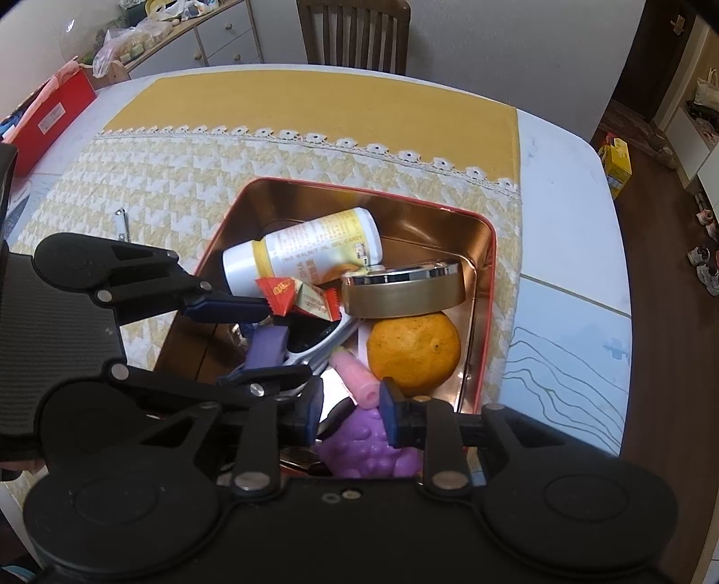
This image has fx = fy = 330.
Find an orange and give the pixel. <414, 351>
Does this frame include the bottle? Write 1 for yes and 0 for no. 1
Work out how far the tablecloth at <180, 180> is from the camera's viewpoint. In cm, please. 32.2cm.
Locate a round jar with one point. <405, 290>
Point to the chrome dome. No chrome dome in view.
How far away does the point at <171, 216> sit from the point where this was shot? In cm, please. 30.0cm.
